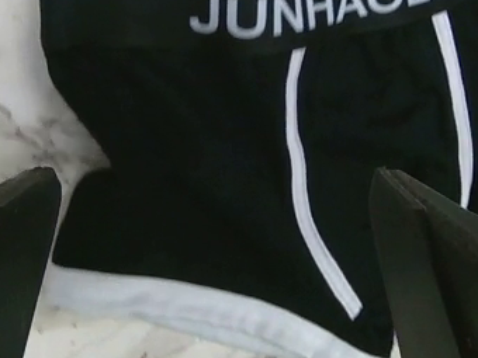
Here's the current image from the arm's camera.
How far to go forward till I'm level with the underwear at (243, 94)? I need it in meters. Approximately 0.085 m
